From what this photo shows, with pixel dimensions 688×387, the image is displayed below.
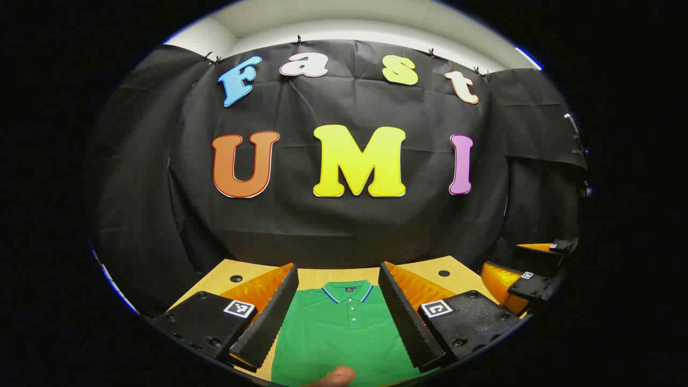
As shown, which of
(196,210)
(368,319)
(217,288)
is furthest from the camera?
(196,210)

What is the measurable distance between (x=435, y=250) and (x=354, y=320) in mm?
498

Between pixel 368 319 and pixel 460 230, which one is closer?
pixel 368 319

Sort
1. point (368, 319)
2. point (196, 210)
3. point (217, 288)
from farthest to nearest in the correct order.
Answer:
point (196, 210) → point (217, 288) → point (368, 319)

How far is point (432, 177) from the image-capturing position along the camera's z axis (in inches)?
24.75

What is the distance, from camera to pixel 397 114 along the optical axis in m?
0.62

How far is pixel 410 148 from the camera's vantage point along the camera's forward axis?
0.62 meters

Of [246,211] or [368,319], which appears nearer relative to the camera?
[368,319]

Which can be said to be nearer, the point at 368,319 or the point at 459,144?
the point at 368,319

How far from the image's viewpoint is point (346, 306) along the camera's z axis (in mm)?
423

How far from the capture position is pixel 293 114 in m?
0.61

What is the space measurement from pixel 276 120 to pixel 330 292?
770mm

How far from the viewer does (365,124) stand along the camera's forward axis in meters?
0.61

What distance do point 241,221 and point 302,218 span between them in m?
0.27

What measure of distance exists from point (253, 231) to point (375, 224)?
0.49m

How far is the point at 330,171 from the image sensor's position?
2.025 ft

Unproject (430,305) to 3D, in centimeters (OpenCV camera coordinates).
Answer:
(4.8, 6.6, 6.7)

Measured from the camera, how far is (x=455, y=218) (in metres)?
0.65

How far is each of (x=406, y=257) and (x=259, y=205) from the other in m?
0.65

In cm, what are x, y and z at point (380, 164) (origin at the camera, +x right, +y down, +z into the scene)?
(14.1, -14.2, 62.0)

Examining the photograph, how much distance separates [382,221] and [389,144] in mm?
335

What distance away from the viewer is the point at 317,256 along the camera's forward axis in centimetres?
64.8

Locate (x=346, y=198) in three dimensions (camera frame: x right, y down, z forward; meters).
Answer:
(0.016, 0.002, 0.627)
